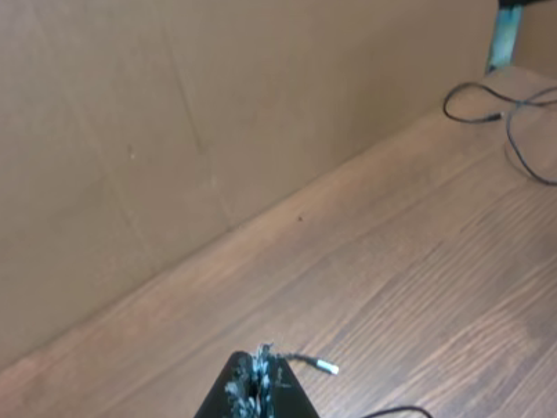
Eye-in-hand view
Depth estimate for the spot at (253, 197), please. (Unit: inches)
31.0
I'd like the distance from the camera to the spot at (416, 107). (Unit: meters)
0.923
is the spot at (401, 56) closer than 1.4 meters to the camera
yes
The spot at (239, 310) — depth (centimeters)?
67.2
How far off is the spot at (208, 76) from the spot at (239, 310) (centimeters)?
34.2
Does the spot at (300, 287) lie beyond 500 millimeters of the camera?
yes
